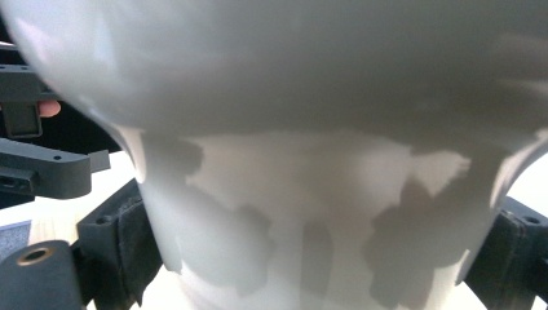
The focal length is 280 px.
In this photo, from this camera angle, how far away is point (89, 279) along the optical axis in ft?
0.196

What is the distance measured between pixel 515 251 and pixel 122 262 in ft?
0.292

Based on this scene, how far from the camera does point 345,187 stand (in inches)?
1.97

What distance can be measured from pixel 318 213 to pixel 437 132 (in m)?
0.025

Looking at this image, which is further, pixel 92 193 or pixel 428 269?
pixel 92 193

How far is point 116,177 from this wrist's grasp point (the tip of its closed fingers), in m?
0.233

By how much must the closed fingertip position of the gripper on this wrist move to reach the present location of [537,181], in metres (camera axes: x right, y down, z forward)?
(0.247, 0.019, 0.158)

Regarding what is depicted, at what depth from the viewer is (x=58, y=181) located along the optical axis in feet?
0.415

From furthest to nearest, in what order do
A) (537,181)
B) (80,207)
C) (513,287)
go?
(537,181) > (80,207) > (513,287)

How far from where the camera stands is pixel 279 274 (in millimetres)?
61

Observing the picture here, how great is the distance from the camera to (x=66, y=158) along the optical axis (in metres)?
0.126

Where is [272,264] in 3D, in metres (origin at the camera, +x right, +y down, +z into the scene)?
(0.000, 0.023, 0.060)

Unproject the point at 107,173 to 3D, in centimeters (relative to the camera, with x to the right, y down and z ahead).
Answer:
(-16.6, 1.9, 28.0)

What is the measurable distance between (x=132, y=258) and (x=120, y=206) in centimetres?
1.3

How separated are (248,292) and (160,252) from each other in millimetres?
27

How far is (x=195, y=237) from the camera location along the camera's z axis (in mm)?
62

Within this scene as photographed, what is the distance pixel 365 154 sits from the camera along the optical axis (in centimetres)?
4.7

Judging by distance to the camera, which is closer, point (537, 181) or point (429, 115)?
point (429, 115)

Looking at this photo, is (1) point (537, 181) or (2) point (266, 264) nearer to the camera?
(2) point (266, 264)

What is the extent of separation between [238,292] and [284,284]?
0.48 inches

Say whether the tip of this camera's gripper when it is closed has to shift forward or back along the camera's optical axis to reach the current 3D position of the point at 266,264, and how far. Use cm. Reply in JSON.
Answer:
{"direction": "back", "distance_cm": 5.2}

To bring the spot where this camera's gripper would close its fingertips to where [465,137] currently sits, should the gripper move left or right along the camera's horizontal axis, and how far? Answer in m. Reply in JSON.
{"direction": "right", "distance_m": 0.023}

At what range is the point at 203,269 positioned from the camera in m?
0.067

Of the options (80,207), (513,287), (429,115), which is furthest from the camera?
(80,207)

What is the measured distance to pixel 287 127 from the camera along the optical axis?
1.78 inches

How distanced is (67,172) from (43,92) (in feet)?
0.280

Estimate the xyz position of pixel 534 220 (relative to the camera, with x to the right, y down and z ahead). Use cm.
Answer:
(5.9, 1.5, 6.4)
